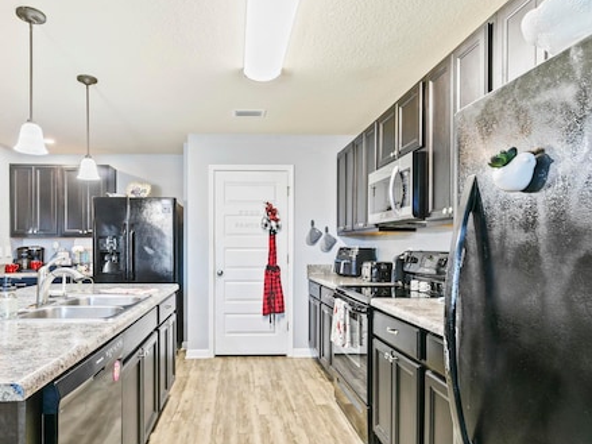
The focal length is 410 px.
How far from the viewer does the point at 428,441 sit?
1.76 metres

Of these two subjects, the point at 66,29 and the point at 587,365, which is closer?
the point at 587,365

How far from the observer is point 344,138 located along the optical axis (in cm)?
477

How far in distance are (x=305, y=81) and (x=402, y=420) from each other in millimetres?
2378

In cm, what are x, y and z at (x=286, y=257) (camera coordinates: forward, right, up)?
(453, -13, -40)

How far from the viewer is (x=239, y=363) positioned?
4106mm

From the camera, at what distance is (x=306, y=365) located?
4159 mm

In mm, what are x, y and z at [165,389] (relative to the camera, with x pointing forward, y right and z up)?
(2711, -925, -1177)

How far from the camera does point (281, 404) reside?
306 centimetres

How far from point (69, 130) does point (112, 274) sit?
1.63m

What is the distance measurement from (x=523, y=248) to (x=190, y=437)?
7.57ft

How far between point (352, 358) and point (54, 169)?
445 cm

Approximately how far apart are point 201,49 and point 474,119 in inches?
77.5

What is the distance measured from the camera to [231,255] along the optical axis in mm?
4441

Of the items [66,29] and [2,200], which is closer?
[66,29]

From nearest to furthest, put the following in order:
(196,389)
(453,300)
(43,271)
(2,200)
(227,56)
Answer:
1. (453,300)
2. (43,271)
3. (227,56)
4. (196,389)
5. (2,200)

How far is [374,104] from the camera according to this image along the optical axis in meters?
3.75

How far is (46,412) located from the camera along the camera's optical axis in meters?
0.95

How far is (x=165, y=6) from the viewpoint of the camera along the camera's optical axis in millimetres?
2125

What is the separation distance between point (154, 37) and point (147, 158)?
3271 millimetres

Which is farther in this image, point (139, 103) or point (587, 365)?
point (139, 103)

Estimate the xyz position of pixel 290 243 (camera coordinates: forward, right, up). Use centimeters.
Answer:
(454, -8, -25)

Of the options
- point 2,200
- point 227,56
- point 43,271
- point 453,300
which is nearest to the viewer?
point 453,300
